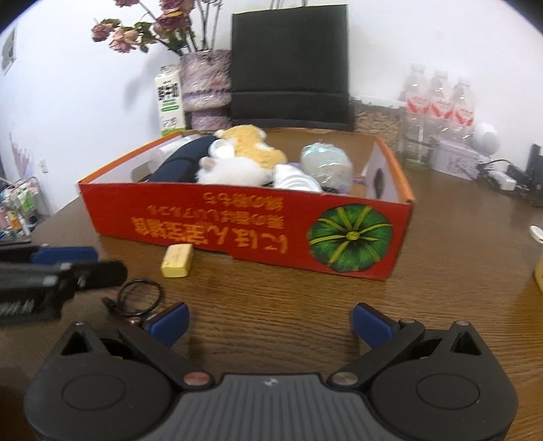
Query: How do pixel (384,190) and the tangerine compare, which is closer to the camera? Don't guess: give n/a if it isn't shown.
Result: n/a
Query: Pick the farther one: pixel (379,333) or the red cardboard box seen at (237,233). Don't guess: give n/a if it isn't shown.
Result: red cardboard box seen at (237,233)
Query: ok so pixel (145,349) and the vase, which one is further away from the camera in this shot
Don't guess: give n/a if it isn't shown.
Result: vase
